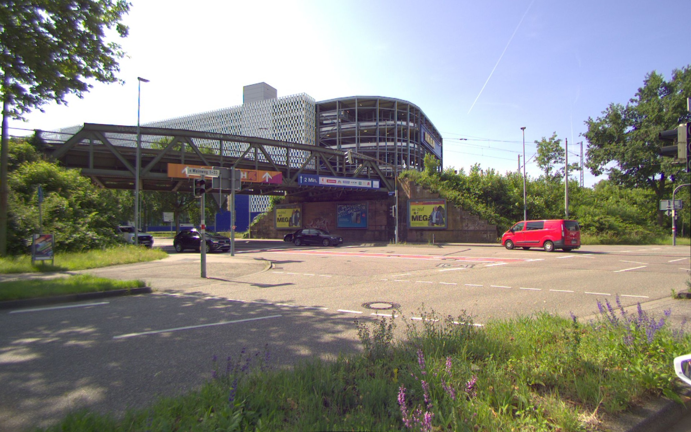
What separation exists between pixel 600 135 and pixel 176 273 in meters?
58.9

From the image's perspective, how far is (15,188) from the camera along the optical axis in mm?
18797

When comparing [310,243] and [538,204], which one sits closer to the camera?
[310,243]

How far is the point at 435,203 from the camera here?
34909 mm

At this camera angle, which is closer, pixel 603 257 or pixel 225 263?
pixel 225 263

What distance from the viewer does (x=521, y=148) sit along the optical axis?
32889 millimetres

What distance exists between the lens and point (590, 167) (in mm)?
50750

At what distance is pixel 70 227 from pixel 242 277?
1250 cm

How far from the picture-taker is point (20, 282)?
8685mm

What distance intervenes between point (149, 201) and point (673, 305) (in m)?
69.5

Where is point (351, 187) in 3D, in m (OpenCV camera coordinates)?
(0.32, -3.00, 35.29)

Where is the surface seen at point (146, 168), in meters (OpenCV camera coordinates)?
(-15.10, -3.63, 26.55)

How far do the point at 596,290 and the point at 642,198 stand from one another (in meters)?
52.0

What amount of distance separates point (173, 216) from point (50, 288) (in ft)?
203

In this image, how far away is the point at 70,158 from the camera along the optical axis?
2501cm

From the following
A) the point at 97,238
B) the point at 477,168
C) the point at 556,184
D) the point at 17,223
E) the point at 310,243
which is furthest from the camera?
the point at 556,184

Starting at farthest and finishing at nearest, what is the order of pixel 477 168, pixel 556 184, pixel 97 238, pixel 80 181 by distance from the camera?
pixel 556 184
pixel 477 168
pixel 80 181
pixel 97 238

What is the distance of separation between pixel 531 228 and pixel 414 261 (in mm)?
12046

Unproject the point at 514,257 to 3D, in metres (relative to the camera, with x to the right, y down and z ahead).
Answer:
(7.81, 1.74, 16.62)

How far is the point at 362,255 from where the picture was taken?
59.9 ft

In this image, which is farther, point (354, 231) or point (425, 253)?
point (354, 231)

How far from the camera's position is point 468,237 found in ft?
111

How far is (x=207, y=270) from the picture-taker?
12528 mm
